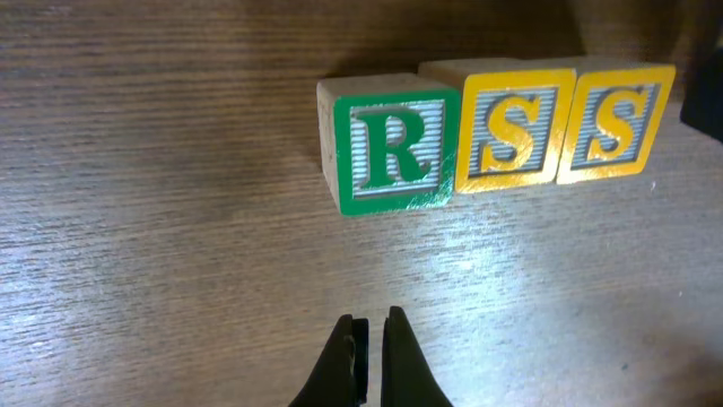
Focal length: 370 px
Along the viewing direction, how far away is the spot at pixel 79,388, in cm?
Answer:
13.3 cm from the camera.
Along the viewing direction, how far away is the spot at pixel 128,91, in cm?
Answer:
9.7 cm from the camera.
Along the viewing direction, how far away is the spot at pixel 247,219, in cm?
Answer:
12.0 cm from the camera.
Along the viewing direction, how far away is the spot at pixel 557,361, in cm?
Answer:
19.4 cm from the camera.
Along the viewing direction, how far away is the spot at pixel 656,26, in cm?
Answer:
12.3 cm from the camera.
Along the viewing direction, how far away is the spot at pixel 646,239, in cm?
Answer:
16.9 cm from the camera.
